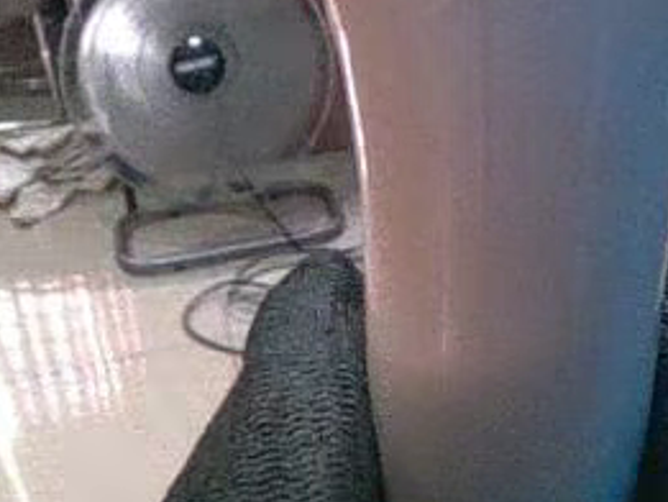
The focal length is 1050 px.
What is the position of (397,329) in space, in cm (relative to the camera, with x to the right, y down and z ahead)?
(0.4, 0.5, 6.4)

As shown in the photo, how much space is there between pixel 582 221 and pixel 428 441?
1.7 cm

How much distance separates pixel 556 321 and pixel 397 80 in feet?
0.06

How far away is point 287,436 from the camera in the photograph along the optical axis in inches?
2.62

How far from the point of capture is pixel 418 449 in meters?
0.07

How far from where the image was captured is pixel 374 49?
60mm

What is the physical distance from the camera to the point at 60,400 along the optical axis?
137.7 centimetres

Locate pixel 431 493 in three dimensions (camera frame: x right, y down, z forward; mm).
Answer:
(6, 16, 67)

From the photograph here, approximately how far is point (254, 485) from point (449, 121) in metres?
0.03

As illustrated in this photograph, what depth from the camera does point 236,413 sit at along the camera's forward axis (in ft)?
0.23

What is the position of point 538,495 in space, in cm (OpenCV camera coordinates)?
(1.3, 1.5, 6.5)

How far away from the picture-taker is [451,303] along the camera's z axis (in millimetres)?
61

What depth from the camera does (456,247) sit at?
60 millimetres

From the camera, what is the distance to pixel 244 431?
0.07 m

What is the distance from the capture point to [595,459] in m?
0.07

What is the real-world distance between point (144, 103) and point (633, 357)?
5.174 ft
